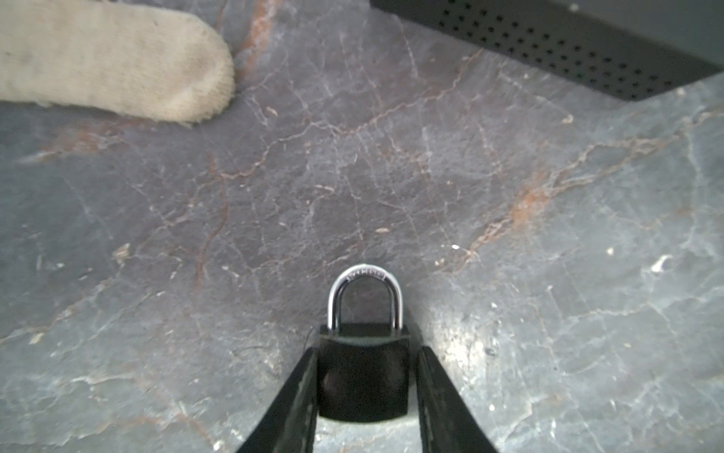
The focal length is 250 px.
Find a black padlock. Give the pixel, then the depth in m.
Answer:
[364,376], 0.082 m

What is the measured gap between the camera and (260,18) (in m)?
0.088

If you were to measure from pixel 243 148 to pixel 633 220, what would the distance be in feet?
0.481

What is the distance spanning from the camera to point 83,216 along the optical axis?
93 millimetres

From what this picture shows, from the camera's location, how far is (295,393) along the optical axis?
7.3cm

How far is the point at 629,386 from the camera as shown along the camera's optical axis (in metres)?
0.100

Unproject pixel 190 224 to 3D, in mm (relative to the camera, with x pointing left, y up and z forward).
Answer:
(65, -2, 94)

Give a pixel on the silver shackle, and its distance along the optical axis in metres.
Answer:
(367,271), 0.095 metres

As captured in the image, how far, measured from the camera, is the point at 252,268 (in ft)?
0.312

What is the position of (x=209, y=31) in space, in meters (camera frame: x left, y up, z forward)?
(0.051, 0.057, 0.083)

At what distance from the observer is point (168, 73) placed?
0.277ft

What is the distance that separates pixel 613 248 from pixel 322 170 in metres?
0.112

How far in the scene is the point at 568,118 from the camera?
0.091m

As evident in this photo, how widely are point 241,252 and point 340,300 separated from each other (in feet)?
0.134

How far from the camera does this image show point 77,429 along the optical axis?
100 millimetres
